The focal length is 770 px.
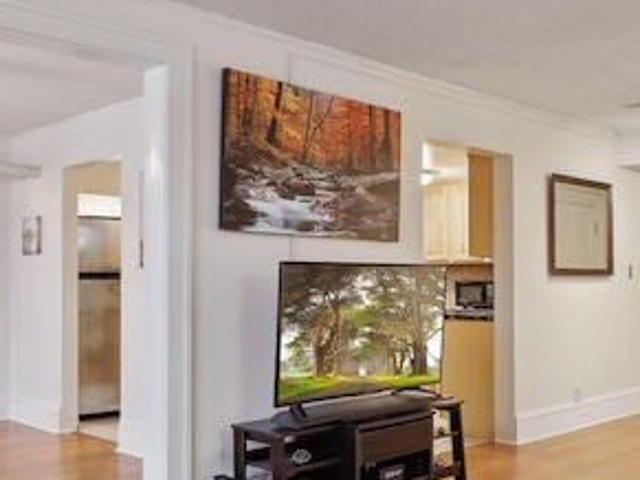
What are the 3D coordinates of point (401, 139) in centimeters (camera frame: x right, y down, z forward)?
(51, -61, 480)

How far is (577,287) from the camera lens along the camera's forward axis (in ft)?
20.0

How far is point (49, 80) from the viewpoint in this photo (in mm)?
5228

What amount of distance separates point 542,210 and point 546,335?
0.98 meters

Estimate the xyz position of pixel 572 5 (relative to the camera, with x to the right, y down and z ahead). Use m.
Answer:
(1.21, -1.11, 3.63)

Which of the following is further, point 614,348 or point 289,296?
point 614,348

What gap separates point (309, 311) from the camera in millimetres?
3830

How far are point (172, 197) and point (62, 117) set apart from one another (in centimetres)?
304

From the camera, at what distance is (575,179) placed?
20.0 ft

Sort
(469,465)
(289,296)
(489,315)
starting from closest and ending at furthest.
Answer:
(289,296)
(469,465)
(489,315)

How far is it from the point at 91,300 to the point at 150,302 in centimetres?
338

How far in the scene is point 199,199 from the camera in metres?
3.89

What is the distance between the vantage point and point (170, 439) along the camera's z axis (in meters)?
3.71

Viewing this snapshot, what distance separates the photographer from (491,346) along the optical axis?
5.67 m

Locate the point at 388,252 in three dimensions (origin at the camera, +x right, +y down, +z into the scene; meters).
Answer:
(0.43, 0.08, 4.70)

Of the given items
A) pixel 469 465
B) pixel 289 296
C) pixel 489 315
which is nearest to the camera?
pixel 289 296

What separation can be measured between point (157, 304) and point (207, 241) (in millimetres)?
395

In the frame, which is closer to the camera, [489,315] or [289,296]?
[289,296]

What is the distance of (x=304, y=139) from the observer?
4263 mm

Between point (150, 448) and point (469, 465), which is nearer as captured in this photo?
point (150, 448)

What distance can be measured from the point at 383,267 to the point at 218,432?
1.20 metres

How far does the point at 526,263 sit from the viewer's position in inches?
222

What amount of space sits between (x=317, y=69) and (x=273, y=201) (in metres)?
0.83
